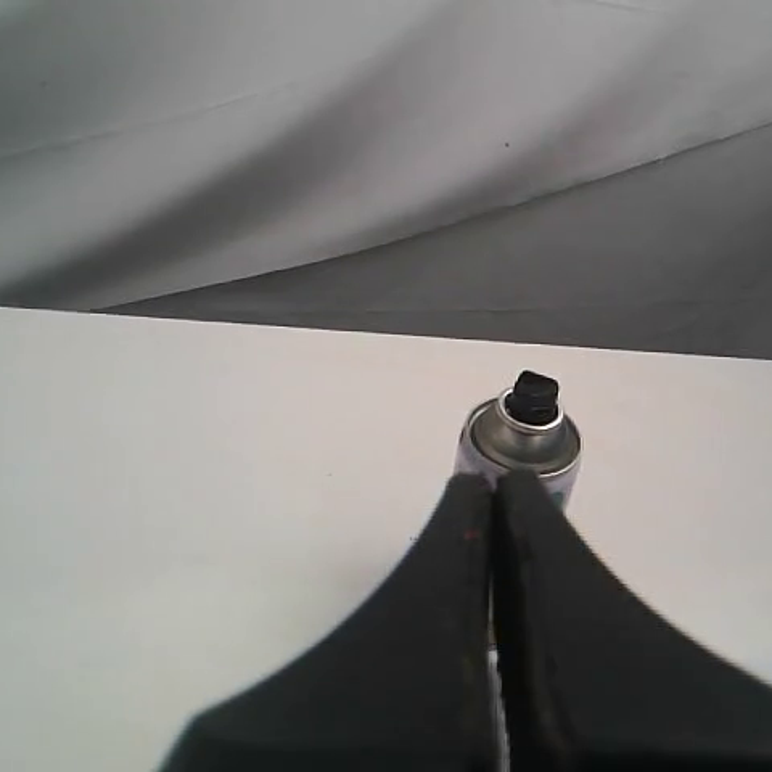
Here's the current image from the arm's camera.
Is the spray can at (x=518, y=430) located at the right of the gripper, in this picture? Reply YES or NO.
YES
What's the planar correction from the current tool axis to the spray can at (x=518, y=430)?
right by 1.3 centimeters, down by 8.9 centimeters
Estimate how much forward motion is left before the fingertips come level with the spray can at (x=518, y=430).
22.3 centimeters
